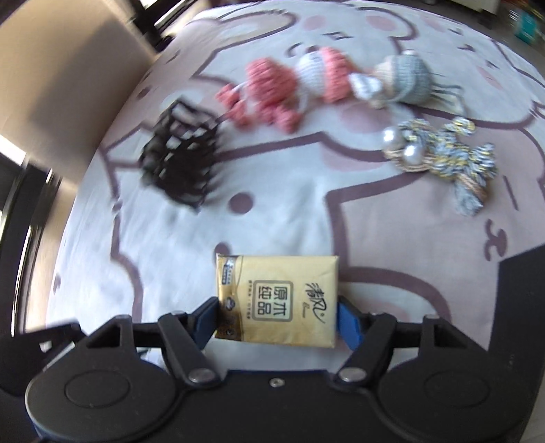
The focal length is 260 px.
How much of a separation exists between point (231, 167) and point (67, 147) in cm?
26.4

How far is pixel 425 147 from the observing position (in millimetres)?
159

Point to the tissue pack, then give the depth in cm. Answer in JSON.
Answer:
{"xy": [275, 298], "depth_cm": 12.3}

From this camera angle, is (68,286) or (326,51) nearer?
(326,51)

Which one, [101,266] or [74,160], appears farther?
[74,160]

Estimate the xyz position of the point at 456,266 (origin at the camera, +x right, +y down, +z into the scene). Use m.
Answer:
(0.135, 0.031, 0.151)

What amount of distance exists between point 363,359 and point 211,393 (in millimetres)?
40

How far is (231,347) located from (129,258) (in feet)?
0.403

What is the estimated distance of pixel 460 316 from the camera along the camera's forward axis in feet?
0.454

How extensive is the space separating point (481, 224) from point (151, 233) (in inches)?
10.98

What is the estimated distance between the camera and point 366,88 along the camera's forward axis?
0.173 meters

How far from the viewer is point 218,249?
190 millimetres

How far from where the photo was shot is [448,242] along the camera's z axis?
158mm

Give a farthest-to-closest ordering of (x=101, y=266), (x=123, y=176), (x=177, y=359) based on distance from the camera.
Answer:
(x=123, y=176) → (x=101, y=266) → (x=177, y=359)

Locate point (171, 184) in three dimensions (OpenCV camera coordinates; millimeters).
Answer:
(-73, -28, 176)

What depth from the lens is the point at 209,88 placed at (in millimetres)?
264

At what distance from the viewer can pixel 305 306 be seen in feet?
0.393

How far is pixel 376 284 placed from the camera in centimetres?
16.0
